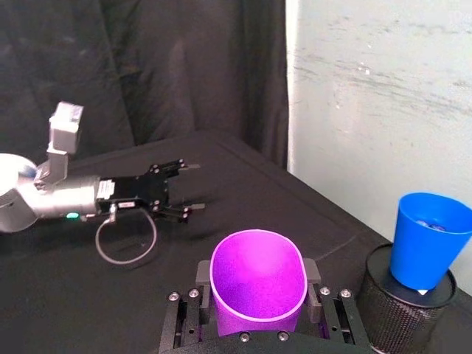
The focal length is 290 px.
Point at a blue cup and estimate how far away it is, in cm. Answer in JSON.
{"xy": [433, 230], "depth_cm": 23.9}
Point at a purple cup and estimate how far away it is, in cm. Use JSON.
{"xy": [258, 274], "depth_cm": 17.1}
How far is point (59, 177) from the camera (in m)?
0.358
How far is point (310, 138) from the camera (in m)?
0.988
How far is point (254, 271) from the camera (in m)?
0.171
